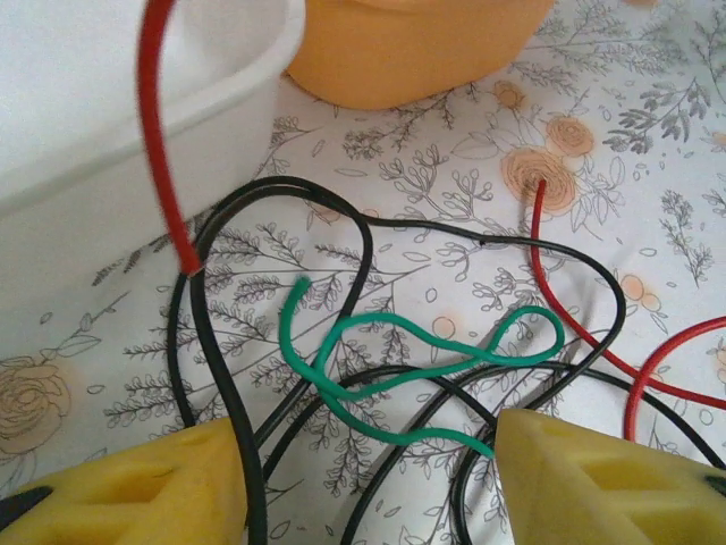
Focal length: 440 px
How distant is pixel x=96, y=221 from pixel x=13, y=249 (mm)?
My estimate is 20 mm.
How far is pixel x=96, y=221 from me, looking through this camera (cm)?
Depth: 12.1 cm.
